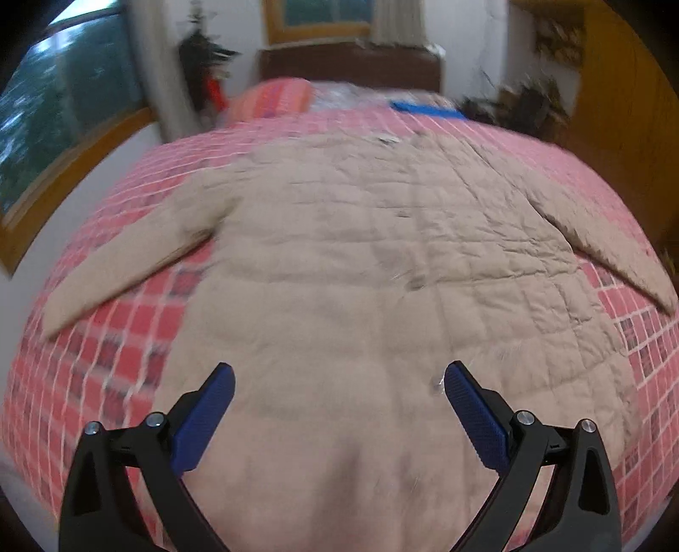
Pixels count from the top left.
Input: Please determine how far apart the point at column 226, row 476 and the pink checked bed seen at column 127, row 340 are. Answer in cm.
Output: About 18.5 cm apart.
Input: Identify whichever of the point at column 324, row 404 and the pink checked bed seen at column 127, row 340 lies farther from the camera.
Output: The pink checked bed seen at column 127, row 340 is farther.
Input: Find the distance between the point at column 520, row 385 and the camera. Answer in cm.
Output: Close to 15.2 cm.
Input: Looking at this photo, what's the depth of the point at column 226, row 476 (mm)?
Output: Depth: 126 mm.
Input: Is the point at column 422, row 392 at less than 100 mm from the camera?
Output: nope
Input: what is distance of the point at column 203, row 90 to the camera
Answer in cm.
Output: Estimated at 143.6 cm.
